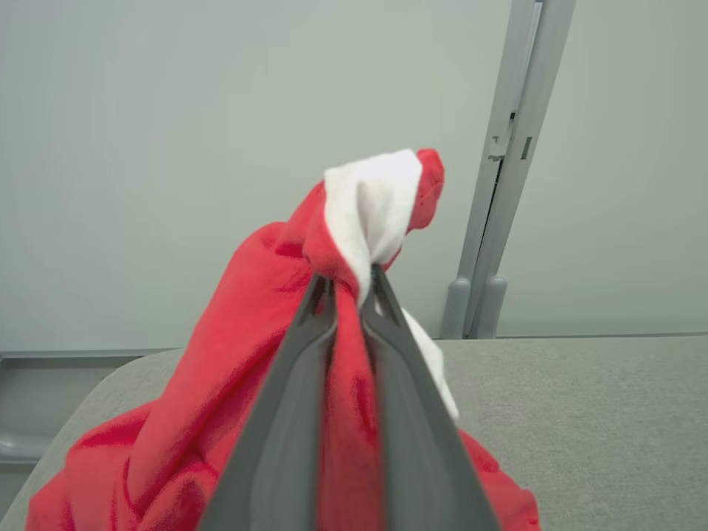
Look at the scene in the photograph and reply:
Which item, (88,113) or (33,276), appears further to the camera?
(33,276)

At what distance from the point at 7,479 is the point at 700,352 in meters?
0.957

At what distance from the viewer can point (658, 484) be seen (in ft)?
0.849

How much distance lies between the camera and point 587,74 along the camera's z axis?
1.571 ft

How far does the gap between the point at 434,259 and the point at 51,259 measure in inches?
27.20

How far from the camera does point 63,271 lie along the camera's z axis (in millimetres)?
627

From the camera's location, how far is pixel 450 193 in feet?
1.871

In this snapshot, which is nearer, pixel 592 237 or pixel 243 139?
pixel 243 139

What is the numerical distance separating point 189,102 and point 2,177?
0.345 meters

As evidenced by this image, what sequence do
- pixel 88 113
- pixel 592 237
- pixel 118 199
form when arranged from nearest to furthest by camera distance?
pixel 88 113, pixel 118 199, pixel 592 237

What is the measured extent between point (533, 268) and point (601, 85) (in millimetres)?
310

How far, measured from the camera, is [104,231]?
58.4cm

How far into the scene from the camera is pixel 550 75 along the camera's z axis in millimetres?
480

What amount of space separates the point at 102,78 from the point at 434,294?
2.058 ft

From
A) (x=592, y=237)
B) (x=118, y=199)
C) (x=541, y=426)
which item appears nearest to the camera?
(x=541, y=426)

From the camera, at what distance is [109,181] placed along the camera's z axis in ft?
1.755

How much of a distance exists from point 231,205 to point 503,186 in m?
0.433

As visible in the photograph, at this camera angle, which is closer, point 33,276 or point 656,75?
point 656,75

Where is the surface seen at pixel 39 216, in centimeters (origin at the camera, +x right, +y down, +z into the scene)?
(-52.9, -8.2, 56.3)

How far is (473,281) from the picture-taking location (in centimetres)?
67.8

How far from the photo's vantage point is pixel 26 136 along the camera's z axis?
1.597 feet

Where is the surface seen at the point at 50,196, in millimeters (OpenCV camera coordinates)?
(-492, -112, 543)

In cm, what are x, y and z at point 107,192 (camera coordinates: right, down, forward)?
(-39.4, -11.6, 54.5)
